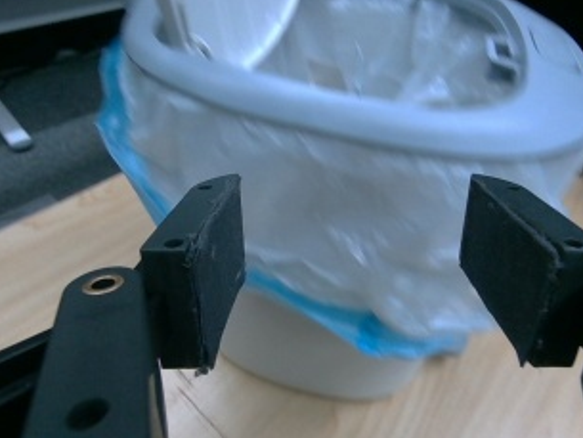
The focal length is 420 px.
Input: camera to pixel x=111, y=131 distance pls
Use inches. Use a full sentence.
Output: Seen from the camera, pixel x=111, y=131 lies at a depth of 7.1 in.
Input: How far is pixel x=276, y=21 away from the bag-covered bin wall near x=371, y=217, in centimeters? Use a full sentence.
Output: In the real scene, pixel x=276, y=21 and the bag-covered bin wall near x=371, y=217 are separated by 14.4 cm, point to point.
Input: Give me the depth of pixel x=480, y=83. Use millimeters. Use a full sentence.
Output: Pixel x=480, y=83 sits 211 mm from the camera.
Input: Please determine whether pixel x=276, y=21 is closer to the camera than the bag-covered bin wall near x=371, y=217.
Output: no
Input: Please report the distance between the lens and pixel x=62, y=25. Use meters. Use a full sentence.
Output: In this image, the depth of pixel x=62, y=25 is roughly 1.936 m.
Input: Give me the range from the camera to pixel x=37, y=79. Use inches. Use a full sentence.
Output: From where the picture was taken, pixel x=37, y=79 is about 75.1 in away.
